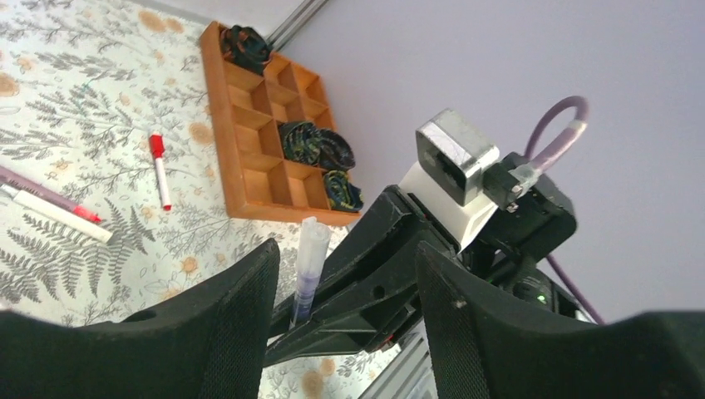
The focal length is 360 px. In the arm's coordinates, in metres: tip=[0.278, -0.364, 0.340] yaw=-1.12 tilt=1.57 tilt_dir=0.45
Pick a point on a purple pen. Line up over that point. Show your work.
Purple pen: at (11, 179)
Where the gripper would land: (315, 264)
Error right in the image ≈ -0.126 m
Error up in the image ≈ 0.150 m
Image right, in the arm's axes = (cos(yaw), sin(yaw)) = (cos(-1.12), sin(-1.12)) = (0.436, -0.900)
Image up, in the arm's axes = (-sin(yaw), cos(yaw)) = (0.900, 0.436)
Move = error right · image right + error up · image up = -0.126 · (0.436, -0.900) + 0.150 · (0.900, 0.436) = (0.080, 0.179) m
Goal = tip + move = (0.278, -0.364) + (0.080, 0.179) = (0.358, -0.185) m
Length of the move = √(0.080² + 0.179²) = 0.196 m
Already lined up (within 0.02 m)? 0.196 ≥ 0.02, so no
